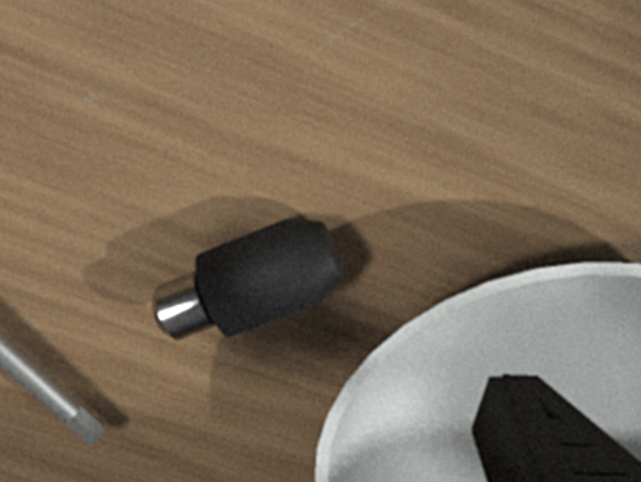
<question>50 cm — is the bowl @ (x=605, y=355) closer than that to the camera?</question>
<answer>Yes.</answer>
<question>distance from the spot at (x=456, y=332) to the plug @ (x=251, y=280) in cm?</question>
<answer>Approximately 5.8 cm.</answer>
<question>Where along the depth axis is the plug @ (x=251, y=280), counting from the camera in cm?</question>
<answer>It's about 17.4 cm away.</answer>
